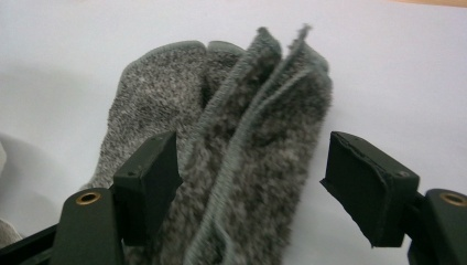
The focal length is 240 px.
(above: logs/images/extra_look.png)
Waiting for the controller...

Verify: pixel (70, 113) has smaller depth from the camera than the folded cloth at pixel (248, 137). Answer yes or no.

No.

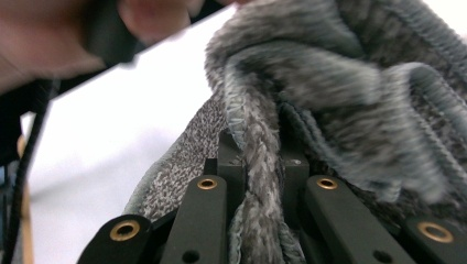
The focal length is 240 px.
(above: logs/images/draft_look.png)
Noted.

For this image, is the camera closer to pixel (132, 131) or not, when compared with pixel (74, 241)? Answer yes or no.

No.

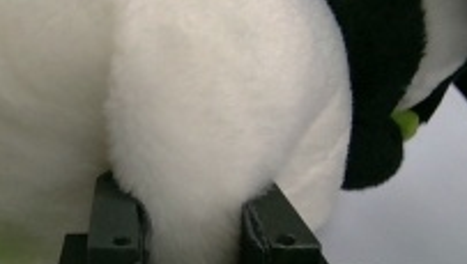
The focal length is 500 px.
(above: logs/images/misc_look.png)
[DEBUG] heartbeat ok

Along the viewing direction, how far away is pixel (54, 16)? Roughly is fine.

Around 11 centimeters.

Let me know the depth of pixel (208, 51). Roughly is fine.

Around 9 centimeters.

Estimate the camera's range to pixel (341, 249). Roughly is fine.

Around 29 centimeters.

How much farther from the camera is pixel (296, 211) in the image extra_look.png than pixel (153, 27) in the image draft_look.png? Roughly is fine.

4 centimeters.

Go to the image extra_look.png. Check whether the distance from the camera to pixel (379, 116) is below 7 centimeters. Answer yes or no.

No.

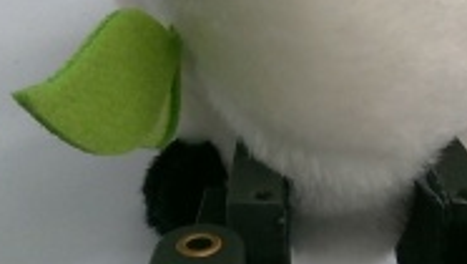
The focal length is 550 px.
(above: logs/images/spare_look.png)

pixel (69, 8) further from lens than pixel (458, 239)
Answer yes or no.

Yes.

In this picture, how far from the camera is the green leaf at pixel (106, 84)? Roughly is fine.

Around 8 centimeters.

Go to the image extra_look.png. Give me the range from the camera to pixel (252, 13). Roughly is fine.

Around 24 centimeters.

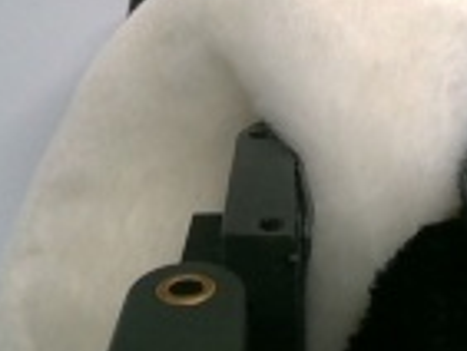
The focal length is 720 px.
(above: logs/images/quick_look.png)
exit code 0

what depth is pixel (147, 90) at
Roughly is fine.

Around 12 centimeters.

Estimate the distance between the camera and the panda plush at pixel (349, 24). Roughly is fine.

Around 10 centimeters.

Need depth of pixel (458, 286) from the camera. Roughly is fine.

Around 8 centimeters.

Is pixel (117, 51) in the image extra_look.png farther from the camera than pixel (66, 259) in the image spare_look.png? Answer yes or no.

Yes.

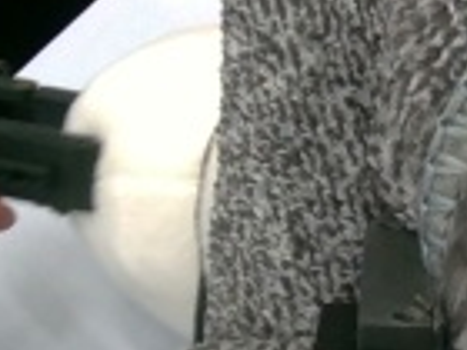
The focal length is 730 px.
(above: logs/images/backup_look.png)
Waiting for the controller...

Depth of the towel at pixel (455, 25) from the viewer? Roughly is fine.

Around 9 centimeters.

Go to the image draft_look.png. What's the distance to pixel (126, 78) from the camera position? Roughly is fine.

Around 35 centimeters.

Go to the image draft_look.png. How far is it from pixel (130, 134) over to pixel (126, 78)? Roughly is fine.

Around 12 centimeters.

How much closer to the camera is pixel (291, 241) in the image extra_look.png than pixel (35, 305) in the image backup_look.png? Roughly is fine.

26 centimeters.

